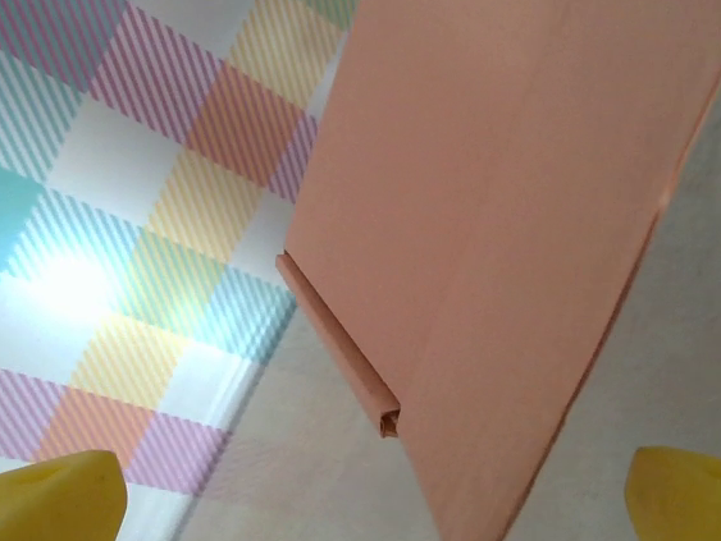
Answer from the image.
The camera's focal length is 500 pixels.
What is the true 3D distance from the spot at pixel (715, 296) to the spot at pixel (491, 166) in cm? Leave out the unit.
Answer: 14.8
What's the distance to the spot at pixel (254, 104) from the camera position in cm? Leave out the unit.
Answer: 49.4
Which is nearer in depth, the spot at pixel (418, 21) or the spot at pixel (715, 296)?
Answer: spot at pixel (418, 21)
